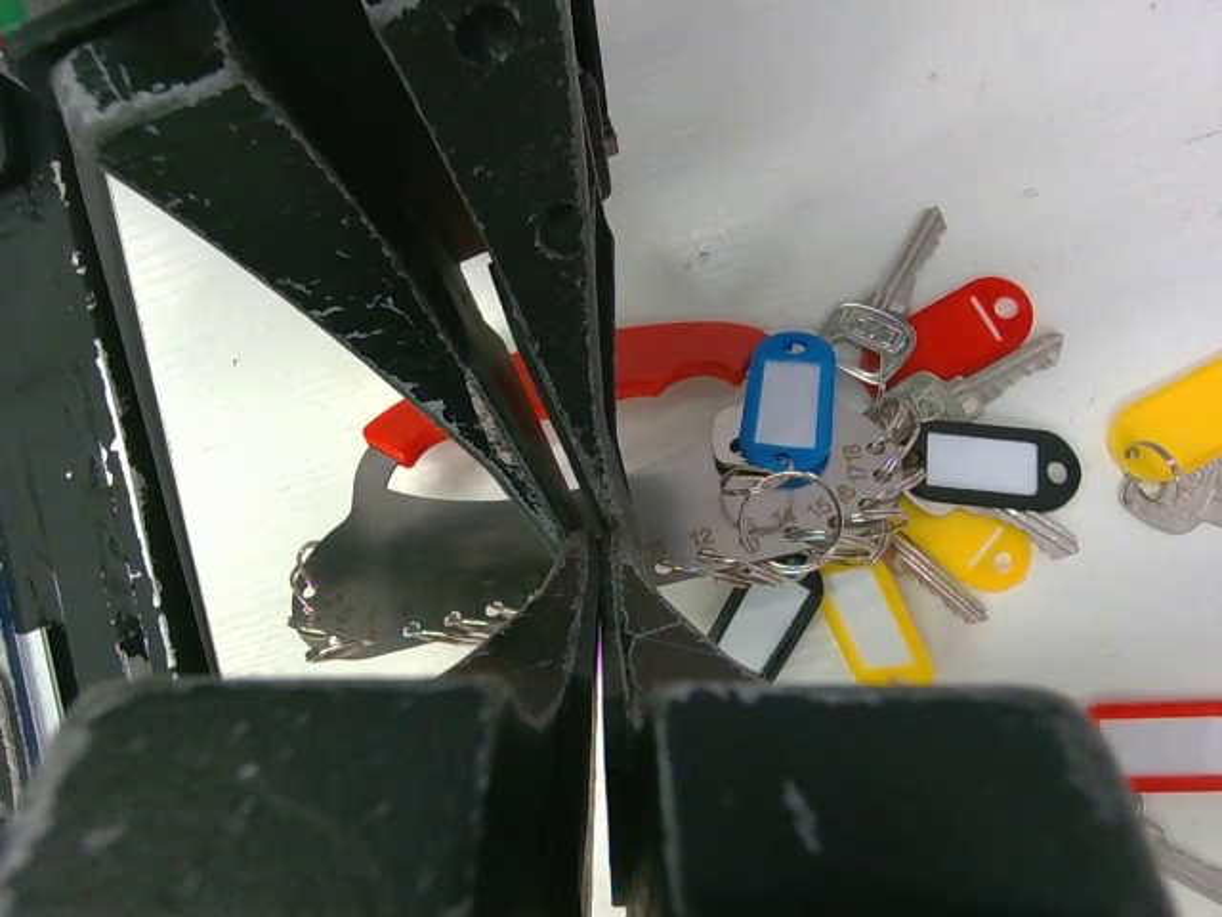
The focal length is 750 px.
1. Which side of the red-tagged key at 978,323, right or left, should a spoon go if it must sit between the red-tagged key at 978,323 and the yellow-tagged key at 1177,419 in the picture?
Right.
2. An instruction says 'move ___ from the yellow tag at 986,553 to reach the red plastic handle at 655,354' in the camera's view. Which word would make it wrong, right or left?
Right.
3. When the wrist drifts right in the image from above the red plastic handle, is it going away from or toward the red-tagged key at 978,323?
Toward.
